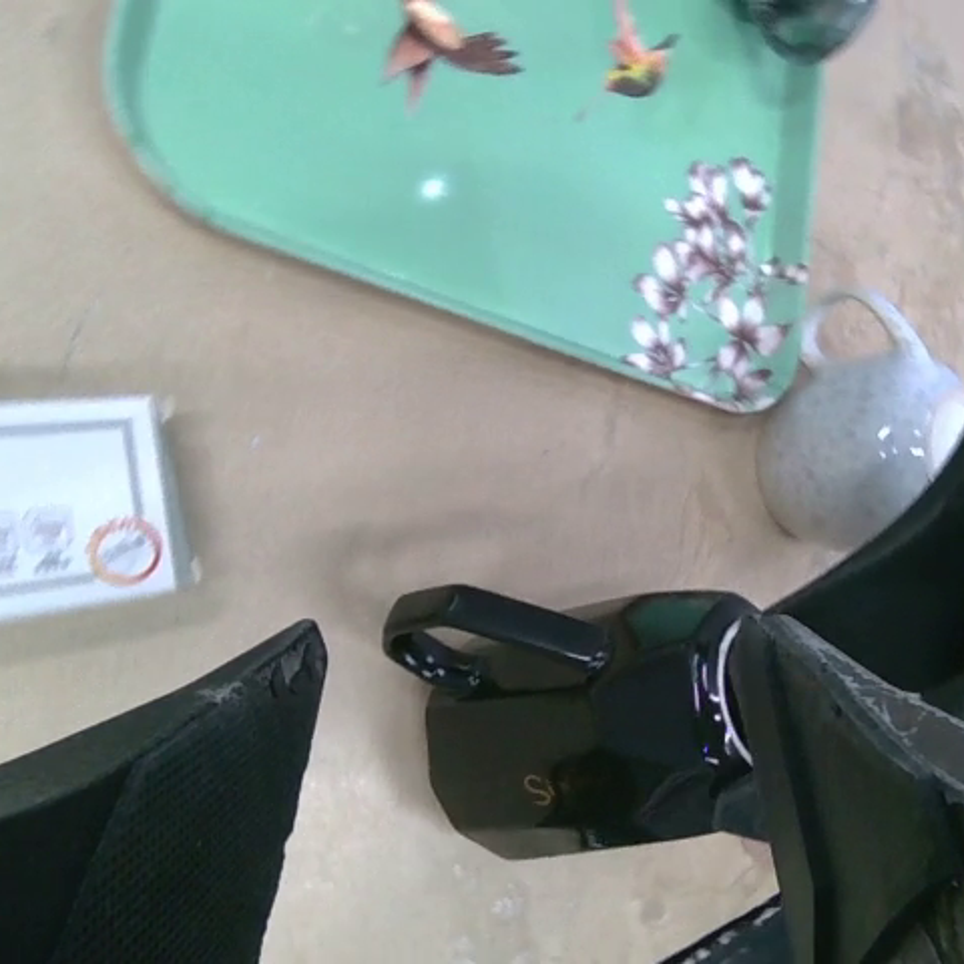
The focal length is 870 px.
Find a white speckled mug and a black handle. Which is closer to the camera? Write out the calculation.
White speckled mug: at (866, 426), depth ≈ 37.1 cm
Black handle: at (559, 637), depth ≈ 25.2 cm
Compare the depths: 25.2 < 37.1
Closer to the camera: black handle
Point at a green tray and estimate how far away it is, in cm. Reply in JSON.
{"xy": [535, 201], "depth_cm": 35.5}
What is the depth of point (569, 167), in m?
0.366
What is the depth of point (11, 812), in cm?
7.2
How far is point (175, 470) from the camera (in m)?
0.271
